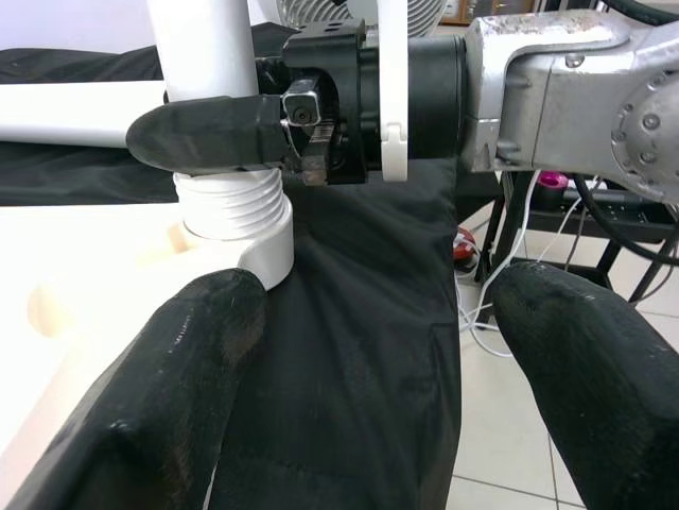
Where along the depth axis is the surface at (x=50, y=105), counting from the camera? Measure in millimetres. 342 mm
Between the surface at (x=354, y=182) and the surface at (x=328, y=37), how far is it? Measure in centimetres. 5.1 cm
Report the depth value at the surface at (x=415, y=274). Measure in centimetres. 24.0 cm
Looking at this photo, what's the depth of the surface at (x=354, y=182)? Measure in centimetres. 16.7 cm
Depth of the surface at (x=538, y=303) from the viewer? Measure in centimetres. 8.3 cm
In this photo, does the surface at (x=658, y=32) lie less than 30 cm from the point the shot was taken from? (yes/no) Yes
